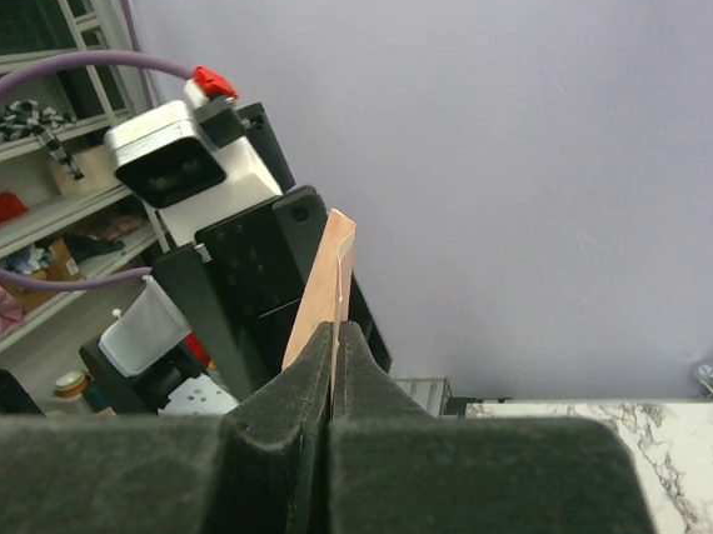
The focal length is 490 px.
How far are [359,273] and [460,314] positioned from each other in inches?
5.96

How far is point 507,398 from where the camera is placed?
71.6 centimetres

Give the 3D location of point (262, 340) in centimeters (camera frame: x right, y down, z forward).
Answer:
(-4.8, 3.7, 24.8)

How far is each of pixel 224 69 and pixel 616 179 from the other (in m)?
0.48

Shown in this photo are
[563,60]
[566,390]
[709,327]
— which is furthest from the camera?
[566,390]

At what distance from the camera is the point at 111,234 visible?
2.51 metres

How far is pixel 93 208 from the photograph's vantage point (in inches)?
88.65

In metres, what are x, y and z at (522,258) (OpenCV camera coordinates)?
(0.208, -0.011, 0.613)

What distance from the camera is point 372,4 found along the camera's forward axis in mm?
526

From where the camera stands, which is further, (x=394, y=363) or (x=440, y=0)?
(x=394, y=363)

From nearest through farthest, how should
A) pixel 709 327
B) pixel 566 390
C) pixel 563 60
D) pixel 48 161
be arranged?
pixel 563 60 → pixel 709 327 → pixel 566 390 → pixel 48 161

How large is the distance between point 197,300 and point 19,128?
2.43 m

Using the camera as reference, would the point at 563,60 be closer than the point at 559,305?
Yes

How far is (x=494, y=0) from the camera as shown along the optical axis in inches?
19.43

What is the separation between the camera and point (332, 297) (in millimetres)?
169

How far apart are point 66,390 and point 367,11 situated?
81.94 inches

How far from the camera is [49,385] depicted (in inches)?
84.13

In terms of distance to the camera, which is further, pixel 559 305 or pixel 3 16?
pixel 3 16

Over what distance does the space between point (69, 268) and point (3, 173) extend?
54.5cm

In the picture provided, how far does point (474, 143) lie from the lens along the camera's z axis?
0.56 meters

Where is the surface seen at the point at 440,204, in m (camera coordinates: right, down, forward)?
(0.105, -0.078, 0.610)

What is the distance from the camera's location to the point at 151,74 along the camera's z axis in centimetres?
62.3

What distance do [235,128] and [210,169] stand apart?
0.073 ft
